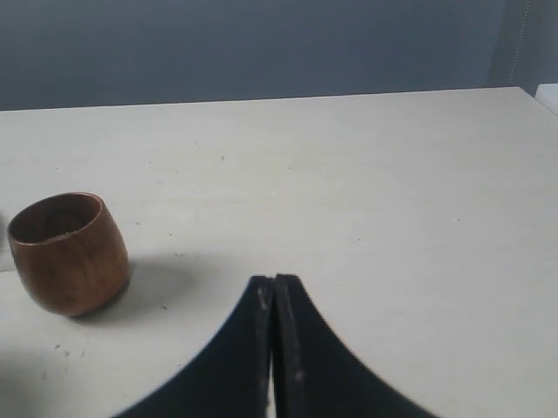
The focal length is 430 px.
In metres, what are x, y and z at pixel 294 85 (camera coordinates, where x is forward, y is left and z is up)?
(0.886, -0.034, 0.218)

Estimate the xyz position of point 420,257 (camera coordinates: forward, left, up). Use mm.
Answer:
(375, -124, -57)

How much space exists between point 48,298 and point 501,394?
1.019 ft

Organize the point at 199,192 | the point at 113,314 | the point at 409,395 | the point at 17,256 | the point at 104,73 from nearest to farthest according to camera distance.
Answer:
the point at 409,395 → the point at 17,256 → the point at 113,314 → the point at 199,192 → the point at 104,73

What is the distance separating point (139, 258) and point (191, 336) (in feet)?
0.351

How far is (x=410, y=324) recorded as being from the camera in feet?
1.045

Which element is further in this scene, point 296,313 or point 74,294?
point 74,294

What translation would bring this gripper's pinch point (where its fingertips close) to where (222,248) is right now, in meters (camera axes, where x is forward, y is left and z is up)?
(0.277, 0.050, -0.021)

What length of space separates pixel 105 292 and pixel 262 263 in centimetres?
12.9

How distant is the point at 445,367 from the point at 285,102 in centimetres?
46.7

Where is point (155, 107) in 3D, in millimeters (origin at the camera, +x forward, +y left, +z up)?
(675, 191, 132)

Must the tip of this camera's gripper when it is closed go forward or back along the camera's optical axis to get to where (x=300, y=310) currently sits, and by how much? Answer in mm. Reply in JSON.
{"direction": "back", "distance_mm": 26}

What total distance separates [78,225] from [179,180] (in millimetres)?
153

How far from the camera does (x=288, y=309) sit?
0.095m

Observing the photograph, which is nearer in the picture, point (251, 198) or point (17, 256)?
point (17, 256)

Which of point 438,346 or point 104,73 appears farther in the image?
point 104,73

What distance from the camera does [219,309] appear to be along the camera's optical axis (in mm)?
338

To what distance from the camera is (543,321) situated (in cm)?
31.5

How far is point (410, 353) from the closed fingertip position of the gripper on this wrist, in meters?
0.216

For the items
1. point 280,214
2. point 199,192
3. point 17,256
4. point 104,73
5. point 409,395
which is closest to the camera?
point 409,395

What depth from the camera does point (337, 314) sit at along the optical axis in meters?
0.328

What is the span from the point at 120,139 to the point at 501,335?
1.642 feet

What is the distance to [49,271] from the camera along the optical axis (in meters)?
0.297

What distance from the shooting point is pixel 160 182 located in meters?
0.497

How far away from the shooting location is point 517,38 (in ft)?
2.781

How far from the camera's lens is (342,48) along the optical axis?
846 millimetres

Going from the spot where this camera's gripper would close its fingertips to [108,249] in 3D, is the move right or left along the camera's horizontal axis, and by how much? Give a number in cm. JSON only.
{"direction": "left", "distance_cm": 12.5}
